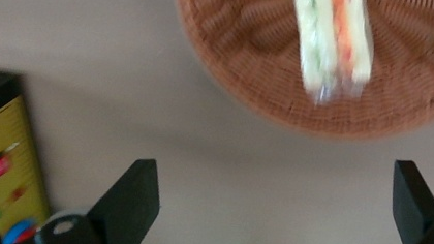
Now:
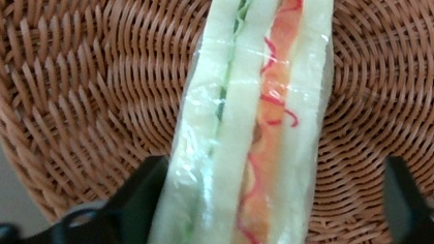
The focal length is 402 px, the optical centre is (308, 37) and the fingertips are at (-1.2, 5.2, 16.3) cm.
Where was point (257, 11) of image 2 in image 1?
out of view
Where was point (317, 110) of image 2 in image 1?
out of view
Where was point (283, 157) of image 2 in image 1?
[349, 15]
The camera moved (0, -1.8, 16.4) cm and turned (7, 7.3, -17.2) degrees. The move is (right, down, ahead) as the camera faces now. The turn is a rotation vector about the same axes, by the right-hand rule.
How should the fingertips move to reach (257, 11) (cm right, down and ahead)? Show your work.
In image 1: out of view, so can't triangulate
Depth ≈ 15.4 cm
Right of the camera = (x - centre x) · depth / focal length = (257 - 308) · 15.4 / 402 = -2.0 cm
Down from the camera = (y - centre y) · depth / focal length = (11 - 37) · 15.4 / 402 = -1.0 cm
Offset = (right, down, depth) - fingertips = (-2.0, -1.0, 15.4) - (-1.2, 5.2, 16.3) = (-0.8, -6.2, -0.9) cm
Between the fingers? no
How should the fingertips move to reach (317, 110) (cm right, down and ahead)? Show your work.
In image 1: out of view, so can't triangulate
Depth ≈ 14.4 cm
Right of the camera = (x - centre x) · depth / focal length = (317 - 308) · 14.4 / 402 = 0.3 cm
Down from the camera = (y - centre y) · depth / focal length = (110 - 37) · 14.4 / 402 = 2.6 cm
Offset = (right, down, depth) - fingertips = (0.3, 2.6, 14.4) - (-1.2, 5.2, 16.3) = (1.5, -2.6, -1.9) cm
Between the fingers? no
